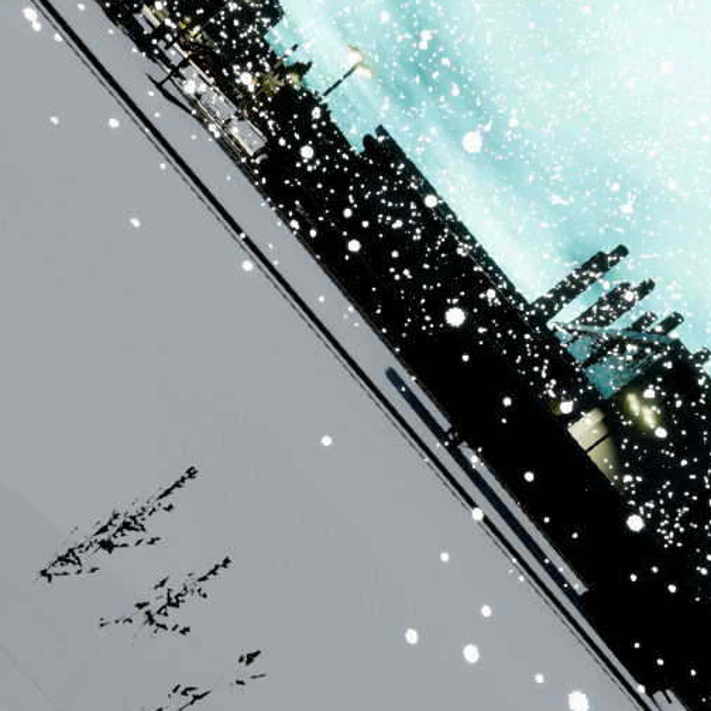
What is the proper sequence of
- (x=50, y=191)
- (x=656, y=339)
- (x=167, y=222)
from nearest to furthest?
1. (x=50, y=191)
2. (x=167, y=222)
3. (x=656, y=339)

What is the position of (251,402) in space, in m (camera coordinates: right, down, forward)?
(-1.51, 0.68, 6.94)

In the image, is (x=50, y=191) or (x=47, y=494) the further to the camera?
(x=50, y=191)

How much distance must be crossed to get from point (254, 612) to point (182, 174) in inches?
469

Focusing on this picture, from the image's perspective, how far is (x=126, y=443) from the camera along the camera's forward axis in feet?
14.3

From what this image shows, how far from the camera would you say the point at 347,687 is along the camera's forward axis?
14.7 feet

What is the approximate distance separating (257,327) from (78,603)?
6639 millimetres

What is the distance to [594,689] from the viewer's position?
38.2 feet

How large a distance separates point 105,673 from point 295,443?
431 centimetres

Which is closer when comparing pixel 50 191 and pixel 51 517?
pixel 51 517

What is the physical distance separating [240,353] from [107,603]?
16.1 feet

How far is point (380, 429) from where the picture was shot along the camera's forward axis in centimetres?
1177

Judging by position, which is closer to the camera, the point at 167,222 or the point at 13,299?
the point at 13,299

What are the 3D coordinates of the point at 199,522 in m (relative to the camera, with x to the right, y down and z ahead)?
(-1.42, 1.54, 4.42)

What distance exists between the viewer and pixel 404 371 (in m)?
22.4

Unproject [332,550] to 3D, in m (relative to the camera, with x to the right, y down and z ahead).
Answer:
(-0.27, 2.48, 5.95)

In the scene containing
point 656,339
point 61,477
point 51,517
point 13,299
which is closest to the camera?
point 51,517

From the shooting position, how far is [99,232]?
6698 millimetres

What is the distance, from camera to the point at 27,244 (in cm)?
516

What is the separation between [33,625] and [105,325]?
330 centimetres

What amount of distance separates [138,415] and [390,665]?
392 centimetres

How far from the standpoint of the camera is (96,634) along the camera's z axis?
10.1 ft

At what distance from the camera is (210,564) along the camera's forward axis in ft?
13.7
